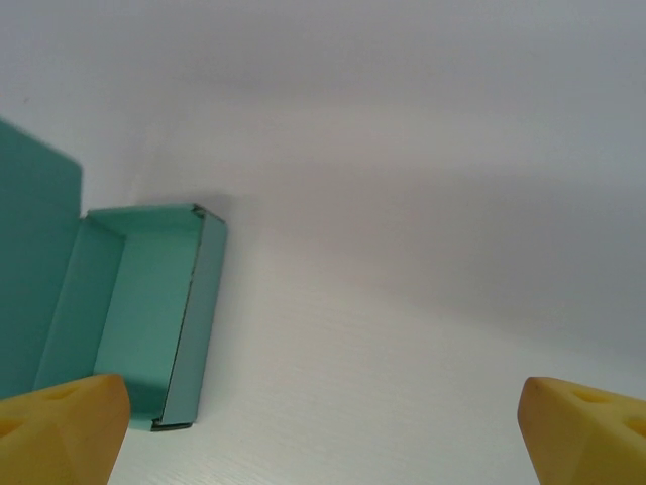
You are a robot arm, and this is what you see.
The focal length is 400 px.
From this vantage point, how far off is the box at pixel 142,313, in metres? Looks like 0.31 m.
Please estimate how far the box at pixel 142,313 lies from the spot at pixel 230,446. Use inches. My estimate is 5 in.
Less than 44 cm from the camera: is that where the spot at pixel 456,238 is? Yes
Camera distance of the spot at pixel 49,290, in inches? Around 11 in.
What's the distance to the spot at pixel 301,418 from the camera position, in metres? Close to 0.24 m.
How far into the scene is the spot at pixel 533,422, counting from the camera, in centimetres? 9 cm.
